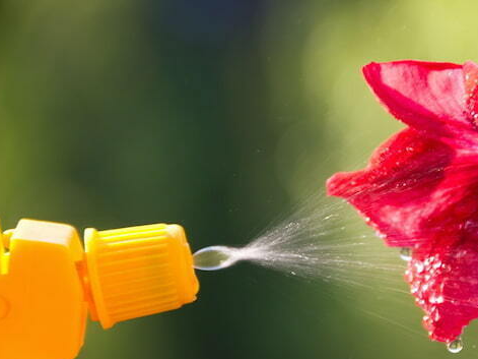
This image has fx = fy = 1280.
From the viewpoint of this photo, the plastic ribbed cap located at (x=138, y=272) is 25 cm away.
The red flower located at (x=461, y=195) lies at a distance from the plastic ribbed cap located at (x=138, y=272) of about 7 cm.
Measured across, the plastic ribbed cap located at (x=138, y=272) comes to 2 cm.
